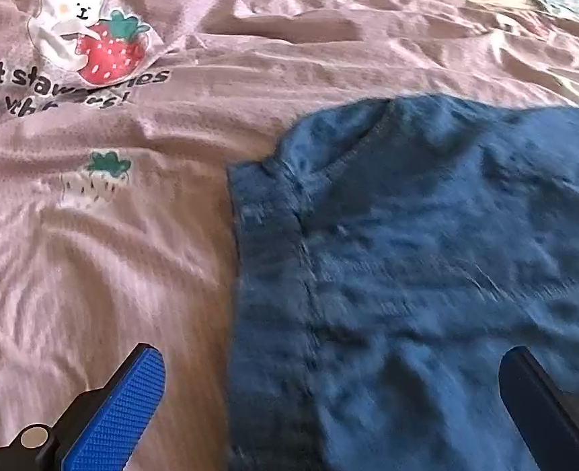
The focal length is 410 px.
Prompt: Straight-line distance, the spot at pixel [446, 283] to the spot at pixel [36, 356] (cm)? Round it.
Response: about 22 cm

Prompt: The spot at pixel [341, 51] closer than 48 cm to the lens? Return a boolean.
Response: true

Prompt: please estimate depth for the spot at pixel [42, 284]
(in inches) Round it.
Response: about 8 in

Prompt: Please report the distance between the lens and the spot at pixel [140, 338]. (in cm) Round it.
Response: about 19 cm

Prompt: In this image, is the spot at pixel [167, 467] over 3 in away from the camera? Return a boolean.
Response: true

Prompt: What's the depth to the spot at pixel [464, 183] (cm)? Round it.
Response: about 22 cm

